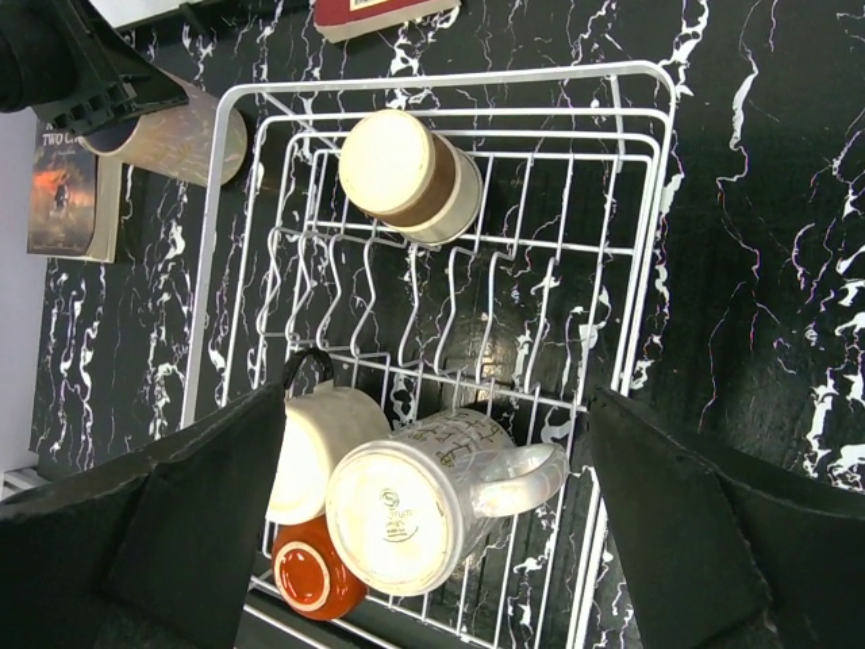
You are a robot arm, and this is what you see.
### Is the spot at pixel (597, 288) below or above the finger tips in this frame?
Above.

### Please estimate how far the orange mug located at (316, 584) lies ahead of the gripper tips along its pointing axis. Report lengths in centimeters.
Approximately 2.3 centimeters.

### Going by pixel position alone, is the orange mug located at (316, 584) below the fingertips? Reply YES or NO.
YES.

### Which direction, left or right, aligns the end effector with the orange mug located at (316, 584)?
Left.

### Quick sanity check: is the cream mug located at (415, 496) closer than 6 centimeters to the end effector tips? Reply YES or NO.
NO.

